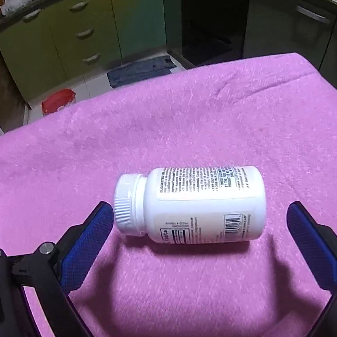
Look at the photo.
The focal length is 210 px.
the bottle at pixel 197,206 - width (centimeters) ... 4.4
